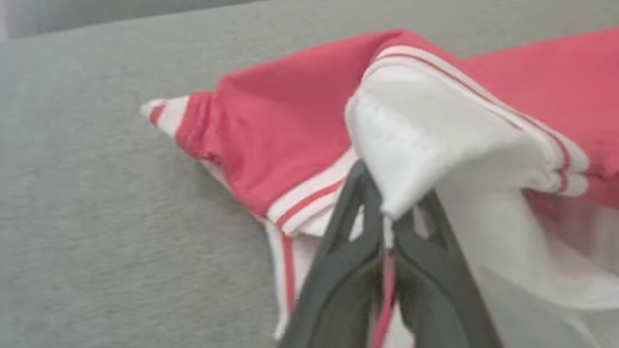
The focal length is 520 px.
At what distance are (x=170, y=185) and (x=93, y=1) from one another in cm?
32.8

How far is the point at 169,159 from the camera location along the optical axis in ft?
0.799

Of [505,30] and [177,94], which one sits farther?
[505,30]

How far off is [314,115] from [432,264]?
0.132 metres

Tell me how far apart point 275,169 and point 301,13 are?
0.183 m

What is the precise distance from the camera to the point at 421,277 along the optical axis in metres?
0.076

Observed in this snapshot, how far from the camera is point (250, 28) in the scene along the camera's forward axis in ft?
1.094

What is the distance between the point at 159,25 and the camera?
1.124 feet

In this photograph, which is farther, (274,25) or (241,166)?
(274,25)

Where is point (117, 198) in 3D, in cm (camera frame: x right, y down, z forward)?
(-7.8, 0.9, 22.9)

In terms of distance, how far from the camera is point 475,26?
323mm

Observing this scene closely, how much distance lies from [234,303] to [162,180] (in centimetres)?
7.1

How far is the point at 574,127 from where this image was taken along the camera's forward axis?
0.146 m

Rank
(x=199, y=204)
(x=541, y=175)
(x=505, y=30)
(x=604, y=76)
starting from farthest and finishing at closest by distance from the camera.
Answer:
(x=505, y=30) → (x=199, y=204) → (x=604, y=76) → (x=541, y=175)

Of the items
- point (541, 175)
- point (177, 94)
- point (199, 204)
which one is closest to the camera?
point (541, 175)

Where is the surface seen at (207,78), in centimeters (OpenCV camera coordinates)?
(-5.5, -5.2, 29.0)

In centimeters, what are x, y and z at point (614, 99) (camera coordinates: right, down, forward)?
(10.2, -2.4, 15.9)

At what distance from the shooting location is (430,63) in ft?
0.461

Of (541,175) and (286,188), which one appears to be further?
(286,188)

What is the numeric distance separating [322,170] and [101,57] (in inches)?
7.42

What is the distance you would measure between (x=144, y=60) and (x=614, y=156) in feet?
0.844

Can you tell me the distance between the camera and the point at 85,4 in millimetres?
483

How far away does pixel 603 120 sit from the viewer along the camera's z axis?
14.7 cm
